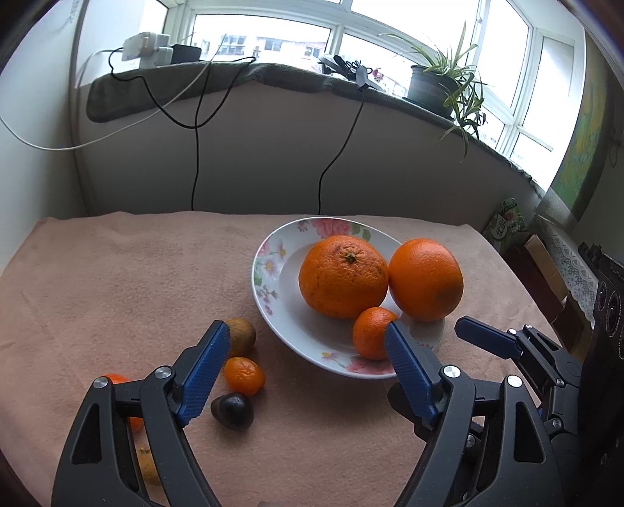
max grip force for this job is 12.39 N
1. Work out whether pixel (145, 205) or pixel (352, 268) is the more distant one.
Pixel (145, 205)
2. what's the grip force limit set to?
the grip force limit is 12.39 N.
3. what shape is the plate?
round
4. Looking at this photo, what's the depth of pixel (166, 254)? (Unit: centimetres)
21.4 cm
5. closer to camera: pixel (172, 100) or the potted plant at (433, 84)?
Pixel (172, 100)
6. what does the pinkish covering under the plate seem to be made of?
it looks like soft fabric, maybe fleece.
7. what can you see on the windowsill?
a potted plant, cables, a white plug or adapter
